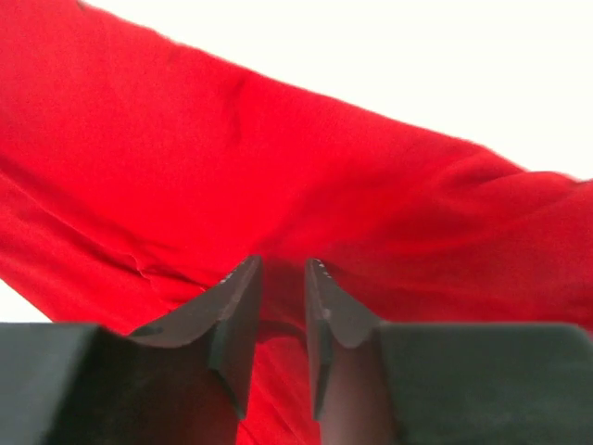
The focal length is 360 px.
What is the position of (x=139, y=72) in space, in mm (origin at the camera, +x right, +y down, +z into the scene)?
(-79, -77, 180)

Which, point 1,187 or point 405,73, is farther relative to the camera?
point 1,187

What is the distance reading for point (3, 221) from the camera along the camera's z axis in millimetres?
245

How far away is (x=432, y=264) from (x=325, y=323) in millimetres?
89

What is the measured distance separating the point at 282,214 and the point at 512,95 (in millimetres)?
103

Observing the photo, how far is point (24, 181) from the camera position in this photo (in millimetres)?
225

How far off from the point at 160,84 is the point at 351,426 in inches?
6.84

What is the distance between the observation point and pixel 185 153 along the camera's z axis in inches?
7.01

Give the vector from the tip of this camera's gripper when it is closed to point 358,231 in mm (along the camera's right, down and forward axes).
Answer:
(33, -15, 10)

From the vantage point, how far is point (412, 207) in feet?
0.491

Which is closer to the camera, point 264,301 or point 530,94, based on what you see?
point 530,94

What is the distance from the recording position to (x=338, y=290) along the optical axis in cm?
10.7

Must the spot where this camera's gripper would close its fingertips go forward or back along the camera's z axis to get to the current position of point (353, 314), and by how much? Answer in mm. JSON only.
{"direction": "back", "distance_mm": 61}

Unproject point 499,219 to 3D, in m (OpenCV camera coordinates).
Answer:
(0.079, -0.003, 0.140)

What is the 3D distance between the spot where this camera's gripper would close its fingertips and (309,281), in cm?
2.5

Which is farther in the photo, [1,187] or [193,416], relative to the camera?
[1,187]

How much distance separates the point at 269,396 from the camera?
0.617 ft

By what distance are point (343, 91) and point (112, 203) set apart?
0.142m

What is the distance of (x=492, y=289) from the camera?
151 mm

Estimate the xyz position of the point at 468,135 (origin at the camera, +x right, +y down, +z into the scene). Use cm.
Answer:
(6.5, -3.5, 13.7)

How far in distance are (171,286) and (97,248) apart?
6.1cm

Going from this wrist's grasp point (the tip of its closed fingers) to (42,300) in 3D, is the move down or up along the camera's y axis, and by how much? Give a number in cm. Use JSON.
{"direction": "down", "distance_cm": 3.4}

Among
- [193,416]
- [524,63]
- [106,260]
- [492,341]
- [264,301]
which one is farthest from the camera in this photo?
[106,260]

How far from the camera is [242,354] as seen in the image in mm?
105

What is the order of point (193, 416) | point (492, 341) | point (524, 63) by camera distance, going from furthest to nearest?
1. point (524, 63)
2. point (193, 416)
3. point (492, 341)

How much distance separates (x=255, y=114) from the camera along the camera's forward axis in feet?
0.541
